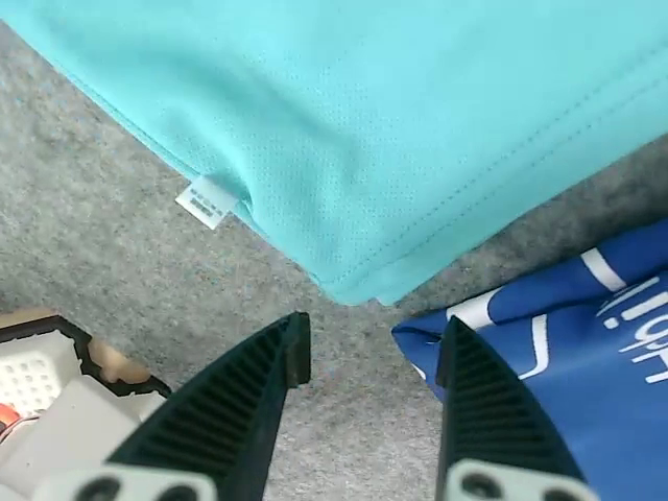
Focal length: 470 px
1. What's the camera-distance offset of point <67, 291> beyond the small white label at <205, 201>? Give it in mm.
51 millimeters
2. What's the distance to point <139, 133> from the camera position? Give it in mm.
160 millimeters
3. point <67, 315> vs point <413, 321>, which is further away
point <67, 315>
4. How much farther than point <147, 432> is point <649, 141> from the camera? Give it in mm.
44 millimeters
5. Roughly how far is the small white label at <205, 201> from point <649, 141> in the actual scene? Give it in mm.
136 millimeters
6. does the camera sit more than 300 millimeters from point <436, 123>
no
7. How far is point <147, 432> from point <139, 133>? Give it in mm.
110 millimeters
